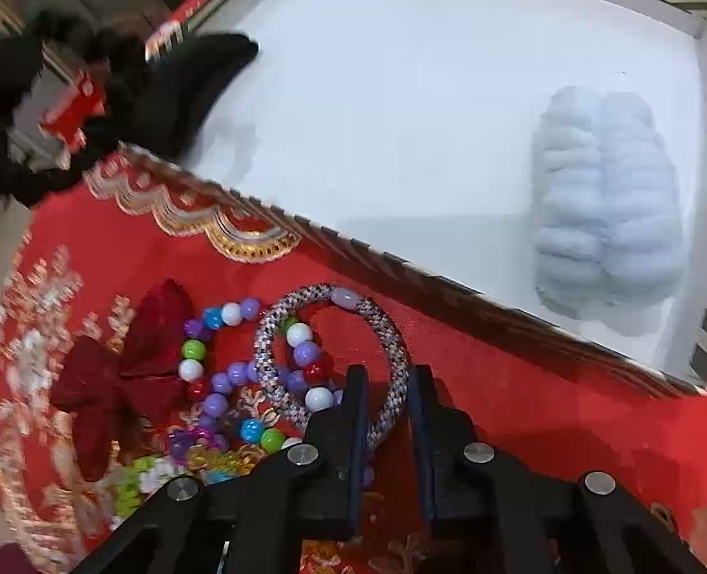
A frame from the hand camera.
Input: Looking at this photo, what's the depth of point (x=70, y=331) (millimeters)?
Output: 203 millimeters
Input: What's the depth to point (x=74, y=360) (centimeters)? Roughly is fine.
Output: 17 centimeters
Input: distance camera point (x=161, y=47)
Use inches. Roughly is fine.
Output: 8 inches
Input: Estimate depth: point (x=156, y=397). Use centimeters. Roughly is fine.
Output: 14 centimeters
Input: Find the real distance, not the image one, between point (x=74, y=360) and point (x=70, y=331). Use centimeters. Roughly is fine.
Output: 4 centimeters
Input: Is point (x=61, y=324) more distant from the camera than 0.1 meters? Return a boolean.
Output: true
